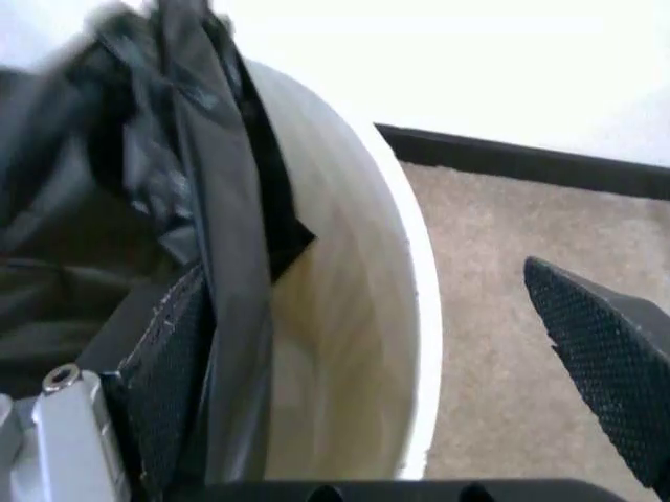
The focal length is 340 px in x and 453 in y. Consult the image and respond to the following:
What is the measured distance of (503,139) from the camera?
0.507 metres

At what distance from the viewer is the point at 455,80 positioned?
0.440m

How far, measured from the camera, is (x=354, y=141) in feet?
0.676

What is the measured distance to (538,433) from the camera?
420mm

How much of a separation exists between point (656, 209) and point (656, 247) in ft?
0.201

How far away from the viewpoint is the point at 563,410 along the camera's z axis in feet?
1.423

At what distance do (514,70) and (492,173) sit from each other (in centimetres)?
15.2

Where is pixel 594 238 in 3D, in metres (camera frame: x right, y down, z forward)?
(0.424, -0.019, 0.539)

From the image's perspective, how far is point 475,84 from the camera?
44.2 centimetres

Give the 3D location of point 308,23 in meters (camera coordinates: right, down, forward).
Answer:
(-0.025, -0.203, 0.397)

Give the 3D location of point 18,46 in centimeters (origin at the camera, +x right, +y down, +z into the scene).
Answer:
(-40.2, -20.1, 43.7)

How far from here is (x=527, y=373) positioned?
44.6cm

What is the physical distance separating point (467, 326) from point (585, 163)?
292 mm

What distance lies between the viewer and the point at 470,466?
0.398 metres

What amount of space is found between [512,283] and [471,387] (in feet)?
0.464

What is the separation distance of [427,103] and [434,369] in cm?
37.8

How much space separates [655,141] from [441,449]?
1.530ft

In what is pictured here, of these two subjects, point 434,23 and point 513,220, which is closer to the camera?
point 434,23

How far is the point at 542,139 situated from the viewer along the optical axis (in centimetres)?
50.2
